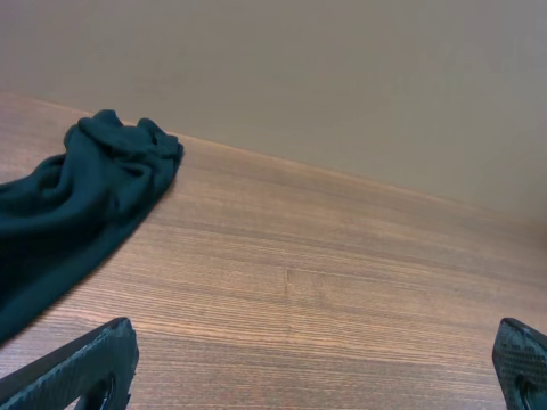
(1) what sideways move puts the gripper in line with the black garment seen at [40, 226]? I need it in cm.
Solution: Left: 20.8cm
(2) how far forward along the approach axis is the black garment seen at [40, 226] relative to the finger tips
I need it in cm.
Solution: 16.9cm
